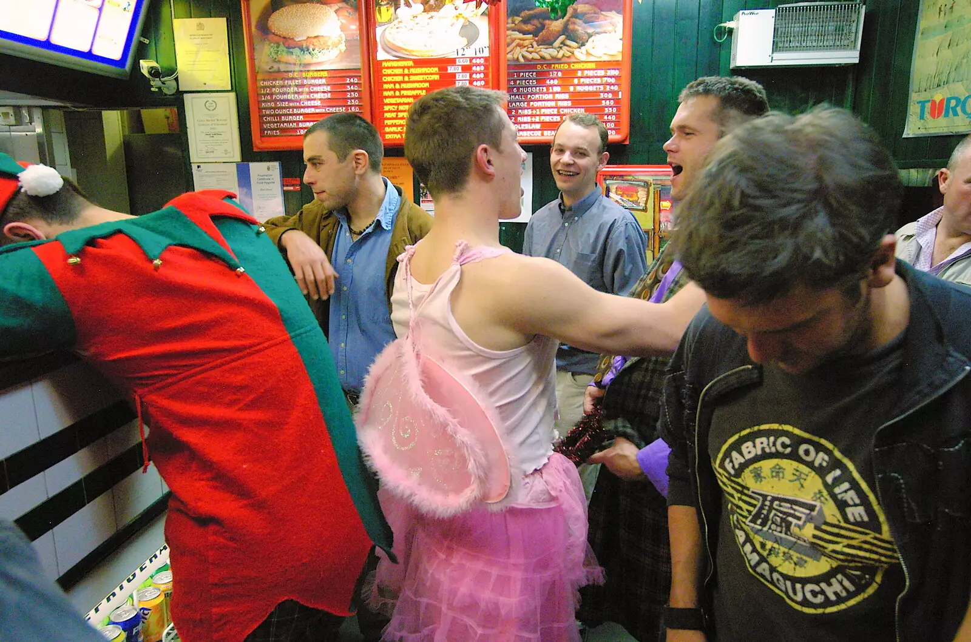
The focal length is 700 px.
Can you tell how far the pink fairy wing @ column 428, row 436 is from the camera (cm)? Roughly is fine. approximately 112 cm
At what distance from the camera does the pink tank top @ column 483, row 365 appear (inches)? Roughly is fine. approximately 44 in
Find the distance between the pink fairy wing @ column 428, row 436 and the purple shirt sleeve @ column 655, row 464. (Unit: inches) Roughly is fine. approximately 16 in
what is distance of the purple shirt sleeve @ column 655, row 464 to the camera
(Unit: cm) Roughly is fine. approximately 122 cm
